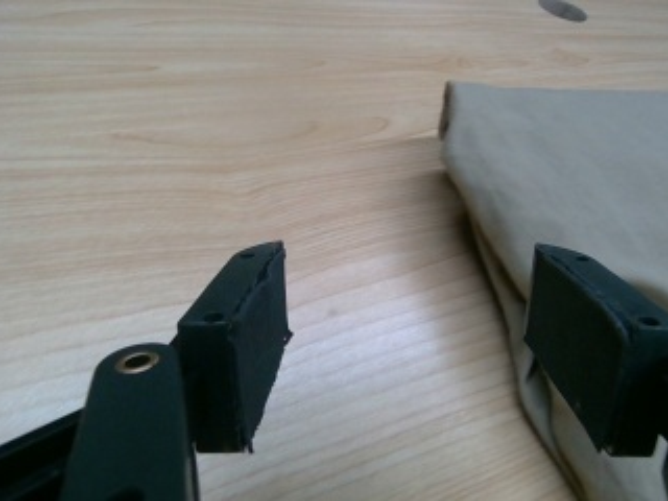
From the surface at 63,349 to the cloth at pixel 652,197 it is 23.0 centimeters.
The camera sees the surface at 147,437 at a depth of 5.4 centimeters.
Of the cloth at pixel 652,197 and the surface at 3,126, the one with the larger depth is the surface at 3,126.
The straight-line distance between the surface at 207,207 and the surface at 147,437 is 15.2 centimeters.
The distance separating the surface at 249,232 and the surface at 3,126 is roughly 12.3 centimeters.
Of the surface at 63,349 and the surface at 159,111, nearest the camera position is the surface at 63,349.
Looking through the camera, the surface at 207,207 is about 19.7 centimeters away.
